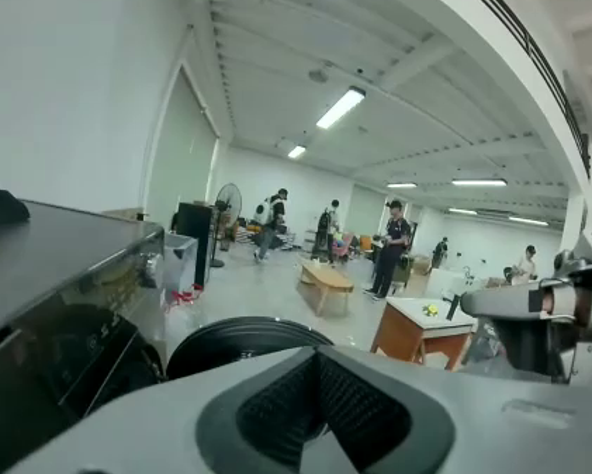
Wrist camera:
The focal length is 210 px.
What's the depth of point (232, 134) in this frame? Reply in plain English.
5.29 m, roughly.
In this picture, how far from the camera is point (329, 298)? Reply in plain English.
About 3.19 m from the camera.
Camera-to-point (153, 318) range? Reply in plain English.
Estimated at 0.37 m.
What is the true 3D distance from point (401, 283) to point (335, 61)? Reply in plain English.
4.44 m
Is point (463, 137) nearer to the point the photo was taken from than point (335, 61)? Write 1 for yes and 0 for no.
0
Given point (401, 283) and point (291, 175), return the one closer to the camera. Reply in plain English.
Point (401, 283) is nearer.
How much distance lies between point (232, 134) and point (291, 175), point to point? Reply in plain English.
Around 1.95 m.
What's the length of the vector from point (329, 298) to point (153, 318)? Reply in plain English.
roughly 3.04 m
